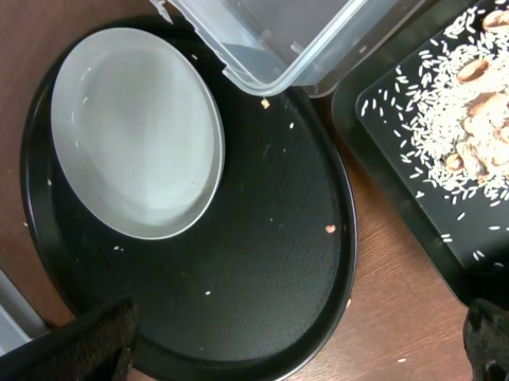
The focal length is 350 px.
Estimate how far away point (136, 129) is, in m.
0.322
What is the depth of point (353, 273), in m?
0.268
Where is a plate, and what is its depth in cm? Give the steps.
Position in the image: (138, 138)
Opposite edges: (89, 37), (185, 228)
Size in the image = sqrt((185 - 89)^2 + (228 - 37)^2) = 214 px
True size ≈ 19.0 cm
Distance from the camera = focal length * true size / size in the image = 350 * 19.0 / 214 = 31.1 cm
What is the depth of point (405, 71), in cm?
24.2
